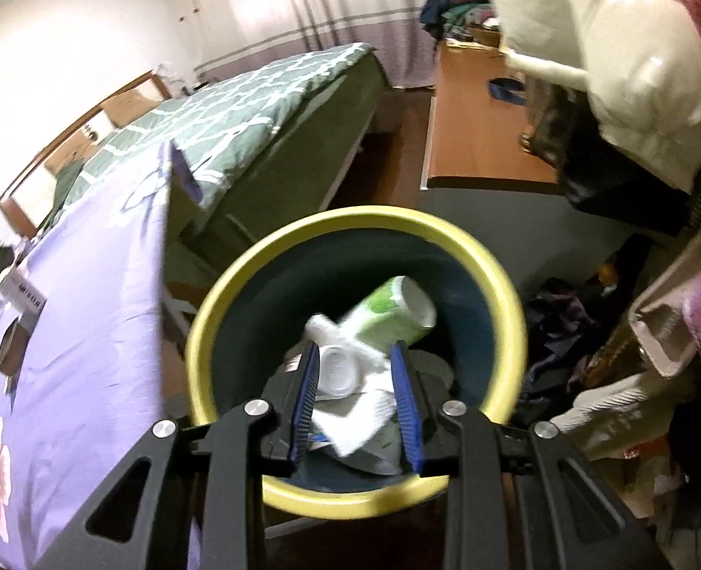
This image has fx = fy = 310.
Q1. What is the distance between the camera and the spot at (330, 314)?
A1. 302 millimetres

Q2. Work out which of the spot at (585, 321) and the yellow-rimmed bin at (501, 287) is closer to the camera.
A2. The yellow-rimmed bin at (501, 287)

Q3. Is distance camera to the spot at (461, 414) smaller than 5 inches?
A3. Yep

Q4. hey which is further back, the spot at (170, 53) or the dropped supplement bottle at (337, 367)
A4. The spot at (170, 53)

